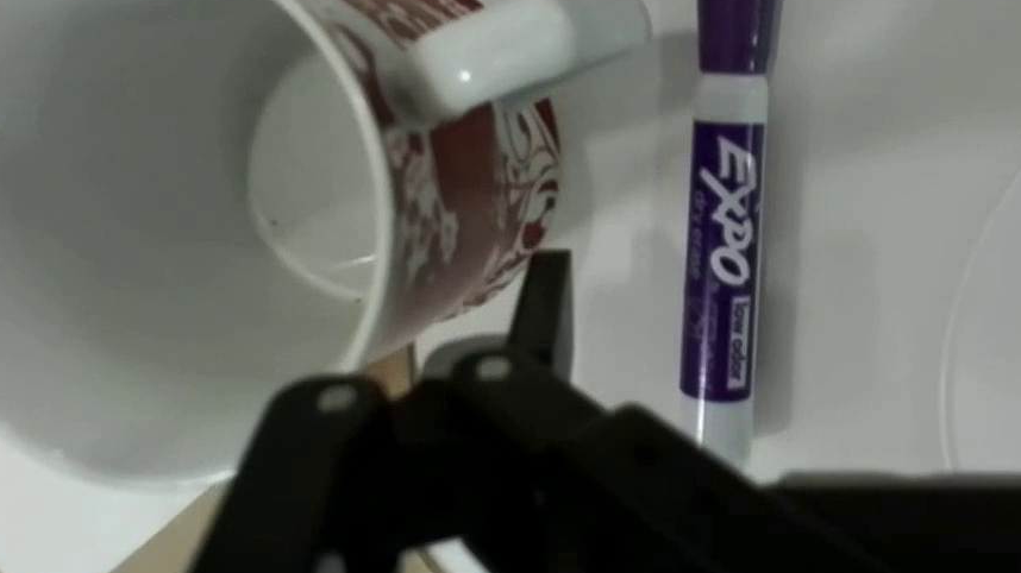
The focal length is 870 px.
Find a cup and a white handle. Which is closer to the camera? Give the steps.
Cup: at (219, 153), depth: about 21.1 cm
White handle: at (494, 58), depth: about 12.8 cm
Comparison: 12.8 < 21.1
Closer to the camera: white handle
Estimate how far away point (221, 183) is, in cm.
21.4
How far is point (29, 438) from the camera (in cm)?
14.4
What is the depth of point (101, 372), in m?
0.161
